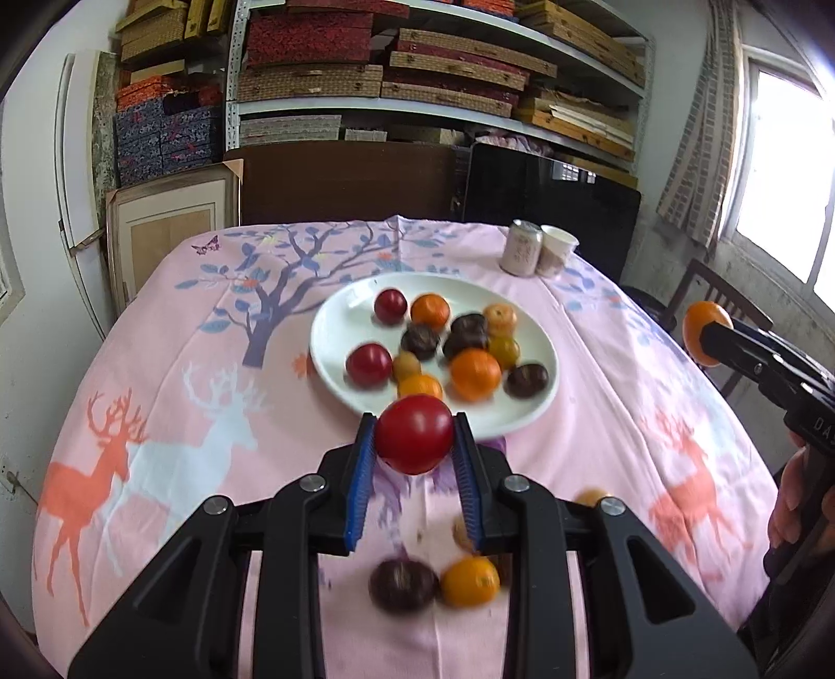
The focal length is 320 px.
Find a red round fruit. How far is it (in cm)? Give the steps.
Pixel: (414, 440)
Edge pixels: (386, 463), (445, 403)
Size in pixels = √((445 - 386)² + (463 - 403)²) = 84 px
Real size ≈ 3.0 cm
Depth = focal length × real size / size in pixels = 320 × 3.0 / 84 = 11.4 cm
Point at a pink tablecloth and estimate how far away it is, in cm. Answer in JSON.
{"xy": [173, 376], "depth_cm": 26.0}
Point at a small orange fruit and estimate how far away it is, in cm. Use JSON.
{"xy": [470, 581], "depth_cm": 14.7}
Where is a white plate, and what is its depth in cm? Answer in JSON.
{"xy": [334, 324], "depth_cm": 33.0}
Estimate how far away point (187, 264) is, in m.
0.44
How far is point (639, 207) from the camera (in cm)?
129.0
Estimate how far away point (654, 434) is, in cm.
28.1
